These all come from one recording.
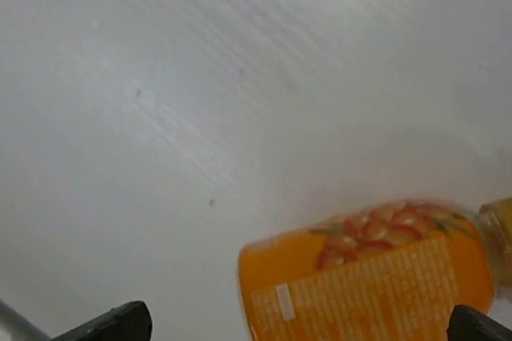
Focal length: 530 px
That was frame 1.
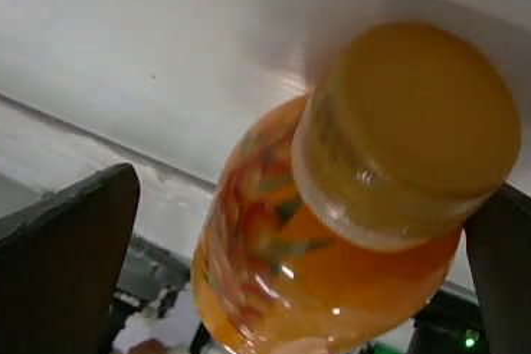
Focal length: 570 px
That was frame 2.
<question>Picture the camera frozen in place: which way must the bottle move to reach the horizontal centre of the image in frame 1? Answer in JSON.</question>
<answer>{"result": "left"}</answer>
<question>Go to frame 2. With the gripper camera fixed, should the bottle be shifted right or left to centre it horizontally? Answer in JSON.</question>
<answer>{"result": "left"}</answer>
